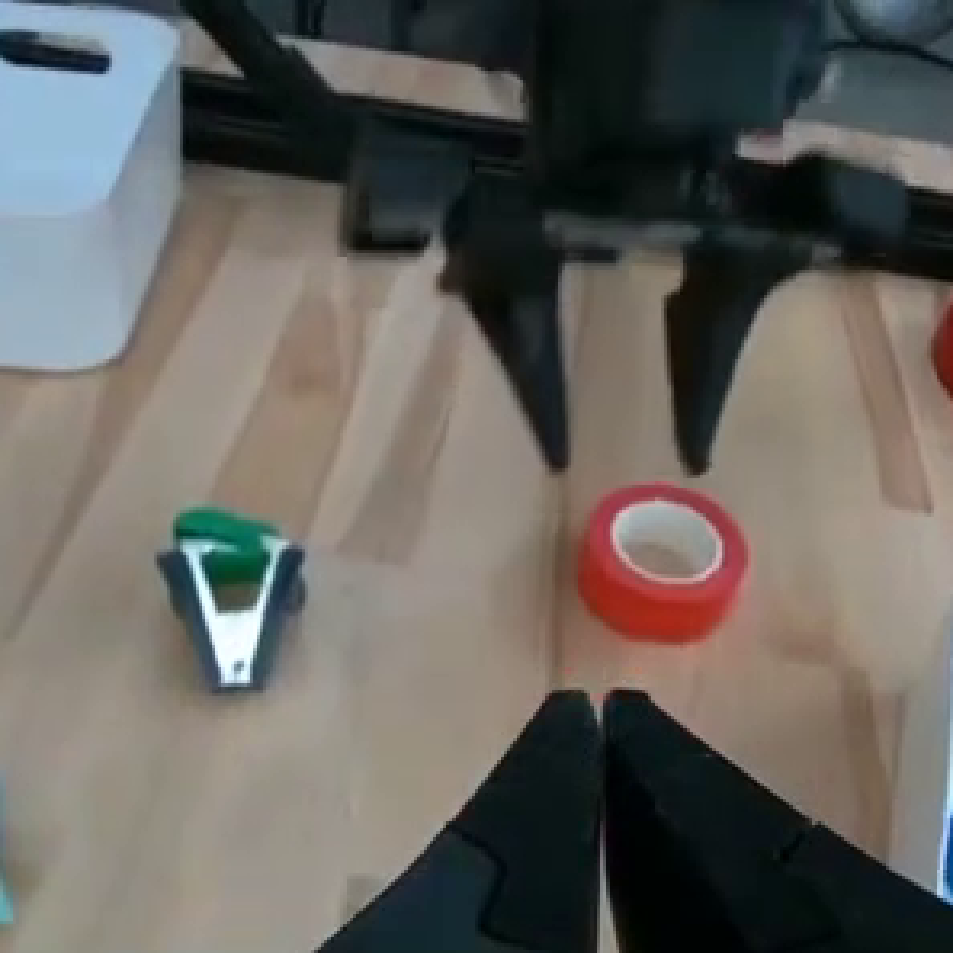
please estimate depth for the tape About 41.5 cm.
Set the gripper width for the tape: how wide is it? About 6.3 cm.
